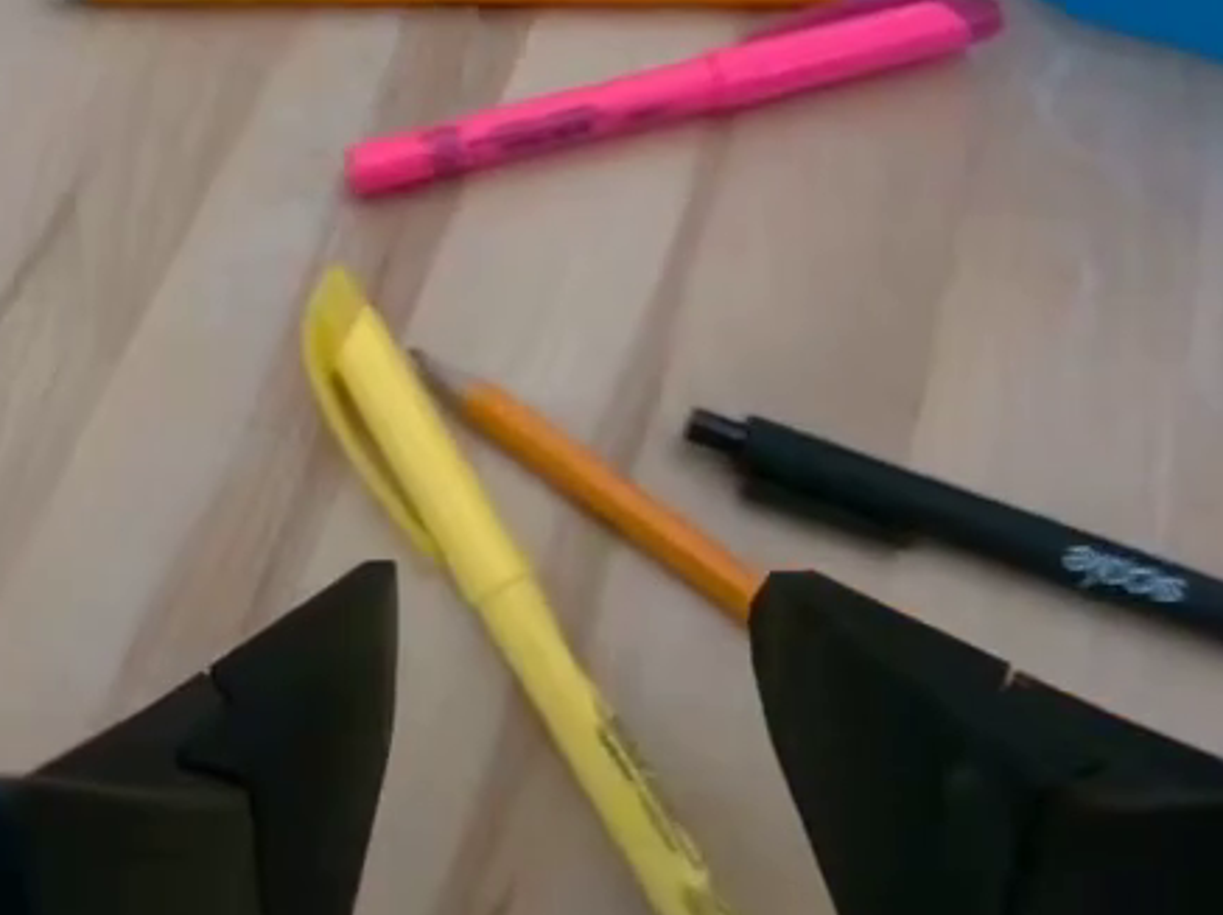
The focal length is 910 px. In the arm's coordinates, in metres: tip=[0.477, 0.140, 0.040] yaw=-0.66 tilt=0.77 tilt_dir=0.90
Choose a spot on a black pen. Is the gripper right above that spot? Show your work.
Black pen: pixel (1011, 552)
Spot straight below the gripper: (551, 647)
Offset right in the image ≈ 0.077 m
Offset up in the image ≈ 0.015 m
Image right, in the arm's axes = (cos(yaw), sin(yaw)) = (cos(-0.66), sin(-0.66)) = (0.790, -0.613)
Image up, in the arm's axes = (-sin(yaw), cos(yaw)) = (0.613, 0.790)
Move = offset right * image right + offset up * image up = 0.077 * (0.790, -0.613) + 0.015 * (0.613, 0.790) = (0.070, -0.035) m
New position = tip + move = (0.477, 0.140) + (0.070, -0.035) = (0.547, 0.105) m
Distance to move = sqrt(0.070^2 + (-0.035)^2) = 0.078 m
Lined up (within 0.02 m)? 0.078 >= 0.02, so no
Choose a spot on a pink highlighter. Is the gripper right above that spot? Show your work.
Pink highlighter: pixel (673, 93)
Spot straight below the gripper: (551, 647)
Offset right in the image ≈ 0.026 m
Offset up in the image ≈ 0.106 m
Image right, in the arm's axes = (cos(yaw), sin(yaw)) = (cos(-0.66), sin(-0.66)) = (0.790, -0.613)
Image up, in the arm's axes = (-sin(yaw), cos(yaw)) = (0.613, 0.790)
Move = offset right * image right + offset up * image up = 0.026 * (0.790, -0.613) + 0.106 * (0.613, 0.790) = (0.086, 0.068) m
New position = tip + move = (0.477, 0.140) + (0.086, 0.068) = (0.563, 0.208) m
Distance to move = sqrt(0.086^2 + 0.068^2) = 0.110 m
Lined up (within 0.02 m)? 0.110 >= 0.02, so no
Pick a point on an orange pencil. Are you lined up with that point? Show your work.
Orange pencil: pixel (605, 502)
Spot straight below the gripper: (551, 647)
Offset right in the image ≈ 0.009 m
Offset up in the image ≈ 0.024 m
Image right, in the arm's axes = (cos(yaw), sin(yaw)) = (cos(-0.66), sin(-0.66)) = (0.790, -0.613)
Image up, in the arm's axes = (-sin(yaw), cos(yaw)) = (0.613, 0.790)
Move = offset right * image right + offset up * image up = 0.009 * (0.790, -0.613) + 0.024 * (0.613, 0.790) = (0.022, 0.013) m
New position = tip + move = (0.477, 0.140) + (0.022, 0.013) = (0.499, 0.153) m
Distance to move = sqrt(0.022^2 + 0.013^2) = 0.026 m
Lined up (within 0.02 m)? 0.026 >= 0.02, so no
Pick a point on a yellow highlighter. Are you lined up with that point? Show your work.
Yellow highlighter: pixel (479, 561)
Spot straight below the gripper: (551, 647)
Offset right in the image ≈ -0.011 m
Offset up in the image ≈ 0.013 m
Image right, in the arm's axes = (cos(yaw), sin(yaw)) = (cos(-0.66), sin(-0.66)) = (0.790, -0.613)
Image up, in the arm's axes = (-sin(yaw), cos(yaw)) = (0.613, 0.790)
Move = offset right * image right + offset up * image up = -0.011 * (0.790, -0.613) + 0.013 * (0.613, 0.790) = (-0.001, 0.017) m
New position = tip + move = (0.477, 0.140) + (-0.001, 0.017) = (0.476, 0.157) m
Distance to move = sqrt((-0.001)^2 + 0.017^2) = 0.017 m
Lined up (within 0.02 m)? 0.017 < 0.02, so yes
